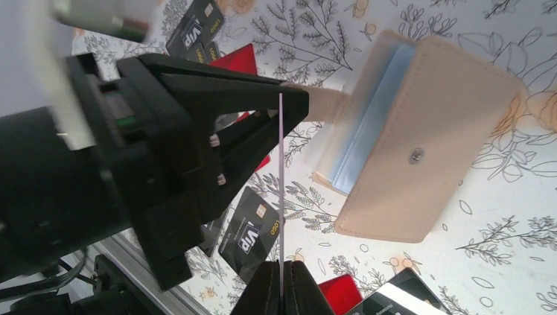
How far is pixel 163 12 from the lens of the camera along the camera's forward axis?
1.221ft

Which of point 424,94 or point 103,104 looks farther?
point 424,94

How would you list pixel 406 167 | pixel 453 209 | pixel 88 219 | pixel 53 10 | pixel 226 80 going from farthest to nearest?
pixel 453 209 → pixel 406 167 → pixel 226 80 → pixel 88 219 → pixel 53 10

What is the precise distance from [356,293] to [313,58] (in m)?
0.183

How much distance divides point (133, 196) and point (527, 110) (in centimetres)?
19.8

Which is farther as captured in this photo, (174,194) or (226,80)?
(226,80)

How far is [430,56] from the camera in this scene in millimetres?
135

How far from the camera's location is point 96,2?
91 mm

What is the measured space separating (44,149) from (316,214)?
0.192 metres

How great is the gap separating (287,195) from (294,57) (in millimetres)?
115

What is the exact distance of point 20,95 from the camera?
0.531 metres

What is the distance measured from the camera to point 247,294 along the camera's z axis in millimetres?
70

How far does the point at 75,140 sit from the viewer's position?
106mm

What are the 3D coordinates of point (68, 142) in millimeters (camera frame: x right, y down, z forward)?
(-71, -5, 108)

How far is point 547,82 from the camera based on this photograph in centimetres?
16.6

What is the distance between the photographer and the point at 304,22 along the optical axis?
25.6 centimetres

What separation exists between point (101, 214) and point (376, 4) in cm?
21.0

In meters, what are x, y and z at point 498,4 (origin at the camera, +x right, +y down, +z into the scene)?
(0.123, -0.085, 0.178)

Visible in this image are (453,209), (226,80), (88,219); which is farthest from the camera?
(453,209)

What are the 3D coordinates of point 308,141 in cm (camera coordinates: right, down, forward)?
(2.4, -1.2, 25.8)

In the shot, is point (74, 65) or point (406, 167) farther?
point (406, 167)

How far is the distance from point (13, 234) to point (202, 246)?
253 mm

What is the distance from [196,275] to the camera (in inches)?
13.97
